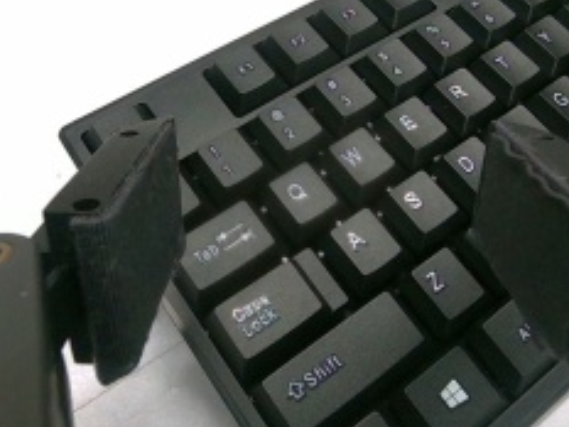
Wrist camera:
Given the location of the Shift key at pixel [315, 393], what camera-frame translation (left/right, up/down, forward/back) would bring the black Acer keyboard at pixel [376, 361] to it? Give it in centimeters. Left: 1.4 centimetres, then down: 0.6 centimetres, then back: 0.4 centimetres
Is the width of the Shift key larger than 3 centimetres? Nope
